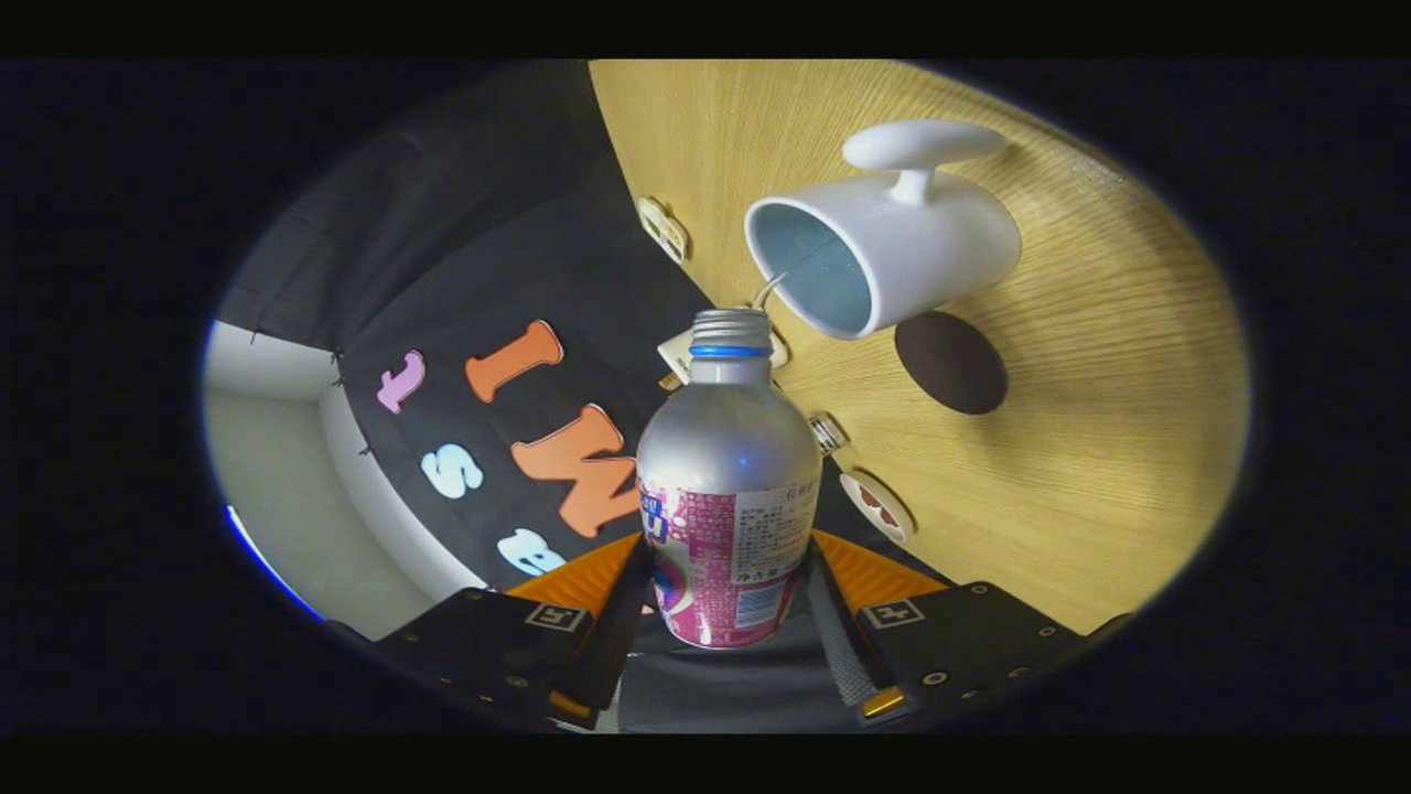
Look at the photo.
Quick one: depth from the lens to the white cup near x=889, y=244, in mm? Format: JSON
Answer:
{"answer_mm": 98}
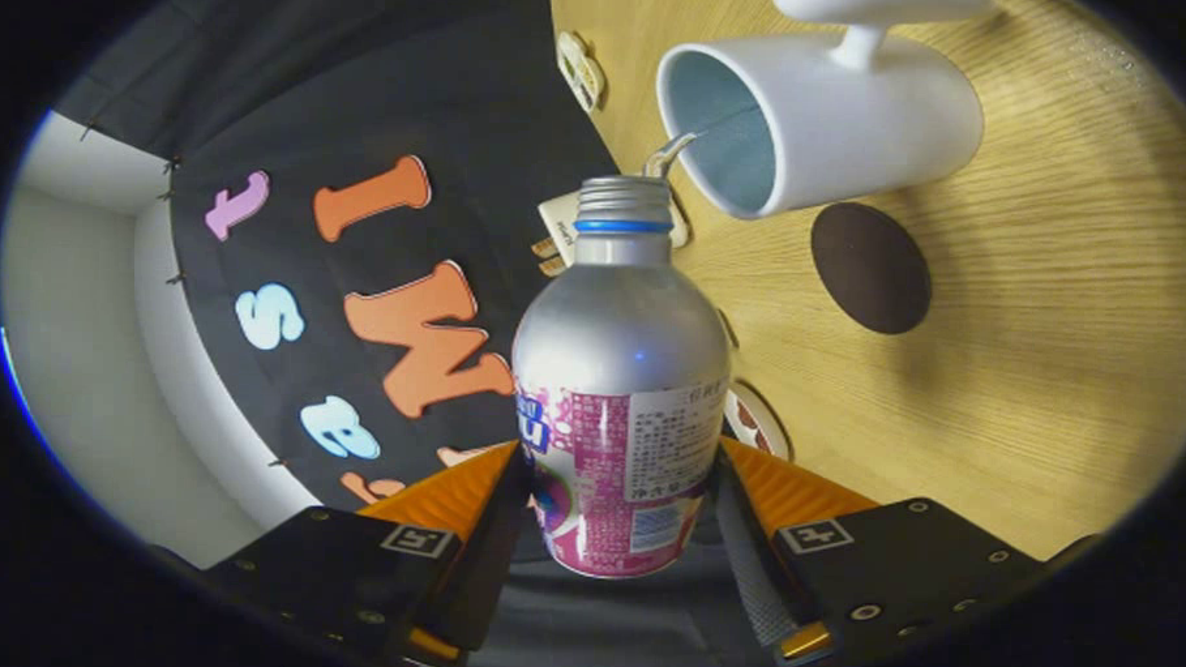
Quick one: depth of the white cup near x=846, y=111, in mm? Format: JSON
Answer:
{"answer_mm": 103}
